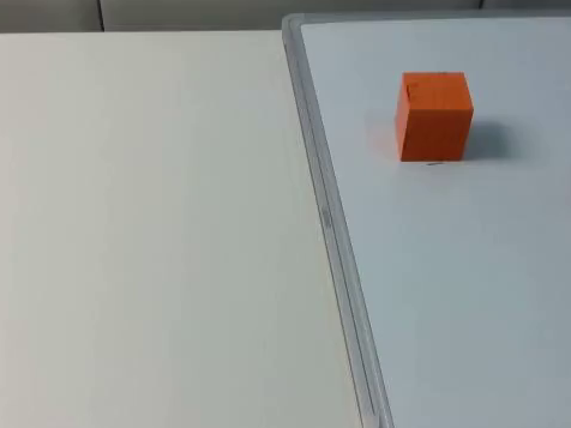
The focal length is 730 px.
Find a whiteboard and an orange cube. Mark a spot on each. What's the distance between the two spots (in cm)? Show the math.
Whiteboard: pixel (499, 264), depth ≈ 52.2 cm
Orange cube: pixel (434, 108), depth ≈ 55.2 cm
Offset across the image ≈ 12.4 cm
Depth offset = 55.2 − 52.2 = 3.0 cm
Total distance = √(offset across the image² + depth offset²) = √(12.4² + 3.0²) = 12.8 cm
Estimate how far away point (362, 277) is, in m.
0.511
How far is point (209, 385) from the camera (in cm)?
45.6
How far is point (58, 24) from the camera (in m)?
0.770
